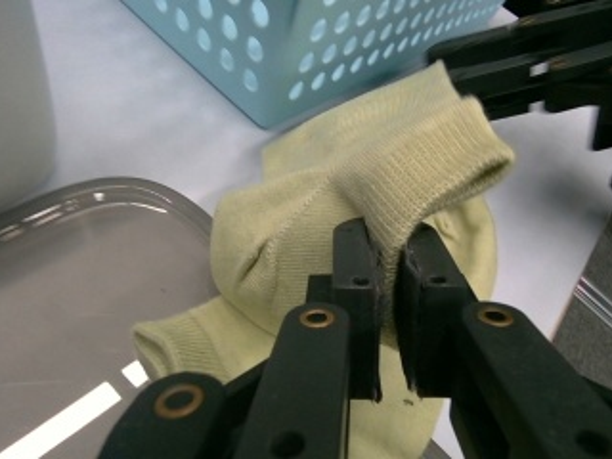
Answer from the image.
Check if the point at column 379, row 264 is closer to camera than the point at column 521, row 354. No.
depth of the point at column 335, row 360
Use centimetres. 6.1 cm from the camera.
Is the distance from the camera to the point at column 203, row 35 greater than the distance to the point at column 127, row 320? Yes.
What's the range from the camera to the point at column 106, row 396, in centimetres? Maybe 12.1 cm.
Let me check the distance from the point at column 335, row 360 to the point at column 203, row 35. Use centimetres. Around 17.0 cm, point to point.
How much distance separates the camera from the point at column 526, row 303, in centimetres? Estimated at 18.4 cm.
